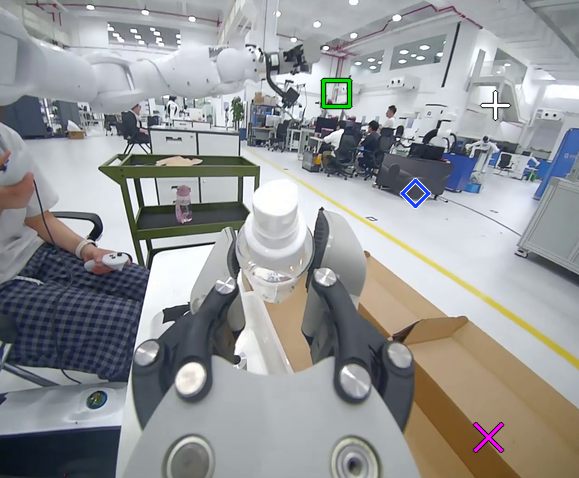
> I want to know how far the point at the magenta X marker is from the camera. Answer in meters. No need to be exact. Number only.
0.3
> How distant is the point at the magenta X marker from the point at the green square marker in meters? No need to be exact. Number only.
6.9
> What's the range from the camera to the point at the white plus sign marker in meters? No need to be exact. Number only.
3.6
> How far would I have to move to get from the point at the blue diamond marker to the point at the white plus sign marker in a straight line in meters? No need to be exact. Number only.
2.4
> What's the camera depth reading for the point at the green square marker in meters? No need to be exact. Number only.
5.7
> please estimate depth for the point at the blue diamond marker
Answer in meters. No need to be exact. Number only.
3.4
